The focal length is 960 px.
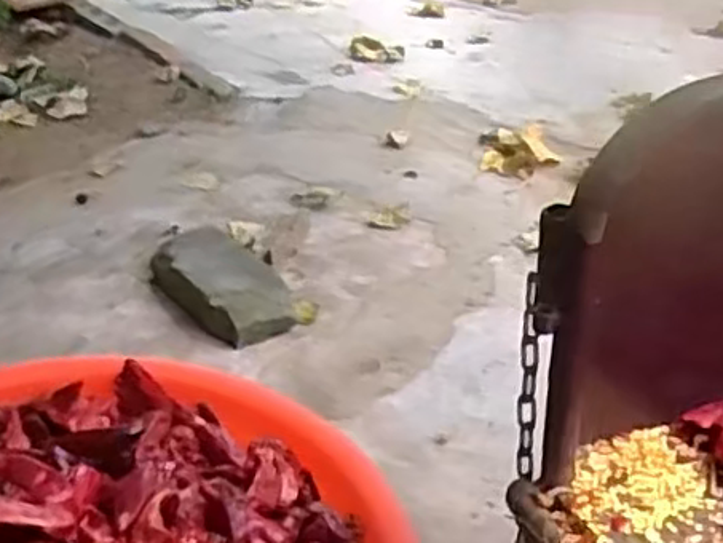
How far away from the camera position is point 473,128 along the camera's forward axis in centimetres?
185.0

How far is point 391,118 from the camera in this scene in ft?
6.141

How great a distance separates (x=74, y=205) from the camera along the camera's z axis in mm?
1543

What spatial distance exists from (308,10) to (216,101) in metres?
0.631

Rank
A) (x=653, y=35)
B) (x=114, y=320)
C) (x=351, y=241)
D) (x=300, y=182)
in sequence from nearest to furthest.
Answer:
1. (x=114, y=320)
2. (x=351, y=241)
3. (x=300, y=182)
4. (x=653, y=35)

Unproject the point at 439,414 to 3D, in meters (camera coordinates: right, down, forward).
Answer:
(0.098, 0.178, 1.194)

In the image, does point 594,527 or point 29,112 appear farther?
point 29,112

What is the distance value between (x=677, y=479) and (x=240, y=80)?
1.547 metres

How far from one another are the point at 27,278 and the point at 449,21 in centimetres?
135.6

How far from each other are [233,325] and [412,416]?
0.257 m

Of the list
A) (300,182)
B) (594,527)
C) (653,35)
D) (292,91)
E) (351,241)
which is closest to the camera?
(594,527)

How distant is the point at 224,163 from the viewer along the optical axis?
66.90 inches

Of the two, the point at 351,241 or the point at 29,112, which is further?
the point at 29,112

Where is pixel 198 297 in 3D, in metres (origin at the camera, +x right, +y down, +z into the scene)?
(-0.219, 0.035, 1.298)

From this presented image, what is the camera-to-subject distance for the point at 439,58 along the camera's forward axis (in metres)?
2.131

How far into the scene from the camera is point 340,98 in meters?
1.924

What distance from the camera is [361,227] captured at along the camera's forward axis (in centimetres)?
153.5

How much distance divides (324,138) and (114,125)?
390 mm

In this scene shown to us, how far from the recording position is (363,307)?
134.7 cm

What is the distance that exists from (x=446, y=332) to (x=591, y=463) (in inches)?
32.45

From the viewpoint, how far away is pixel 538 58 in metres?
2.222

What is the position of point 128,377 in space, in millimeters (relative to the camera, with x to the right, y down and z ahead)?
(-210, 96, 872)

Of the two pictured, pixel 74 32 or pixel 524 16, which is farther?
pixel 524 16
